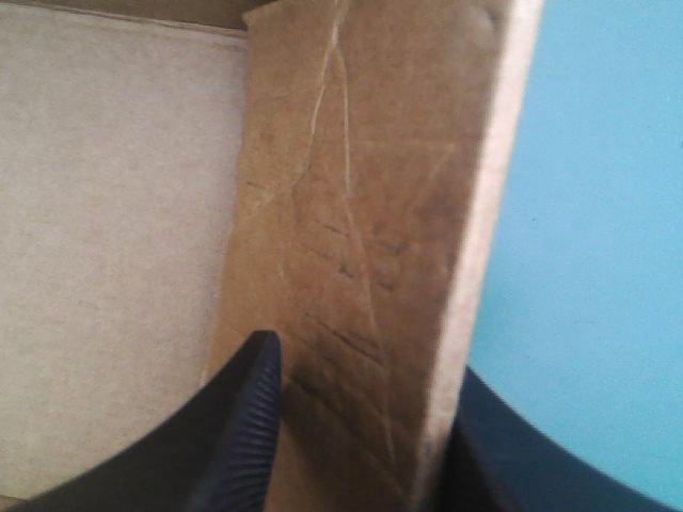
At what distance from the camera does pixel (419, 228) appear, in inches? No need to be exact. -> 3 inches
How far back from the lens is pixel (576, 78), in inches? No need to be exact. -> 7 inches
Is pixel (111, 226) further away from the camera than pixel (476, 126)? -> Yes
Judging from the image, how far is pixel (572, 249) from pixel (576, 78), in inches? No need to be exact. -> 2 inches
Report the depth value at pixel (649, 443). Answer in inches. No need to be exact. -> 7 inches
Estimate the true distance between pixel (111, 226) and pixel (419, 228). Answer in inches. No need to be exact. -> 5 inches
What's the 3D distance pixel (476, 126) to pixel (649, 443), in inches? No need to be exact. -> 7 inches
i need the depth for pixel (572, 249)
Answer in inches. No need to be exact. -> 7 inches
